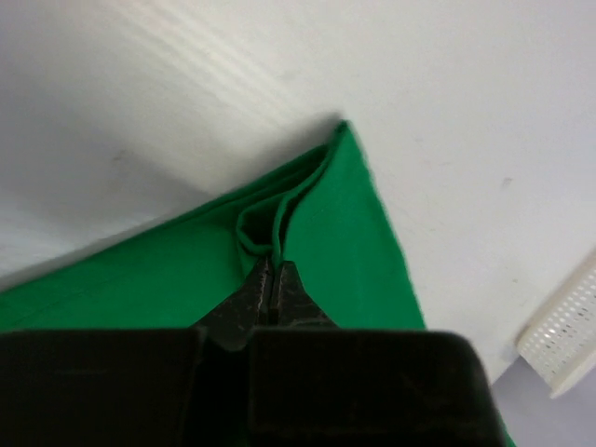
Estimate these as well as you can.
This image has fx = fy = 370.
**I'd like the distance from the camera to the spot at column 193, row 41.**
The camera is 113 mm from the spot at column 193, row 41.

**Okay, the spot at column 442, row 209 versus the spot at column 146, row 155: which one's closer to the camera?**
That would be the spot at column 146, row 155.

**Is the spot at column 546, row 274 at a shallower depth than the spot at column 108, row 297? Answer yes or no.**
No

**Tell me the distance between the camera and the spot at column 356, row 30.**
Around 139 mm.

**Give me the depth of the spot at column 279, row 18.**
Approximately 122 mm.

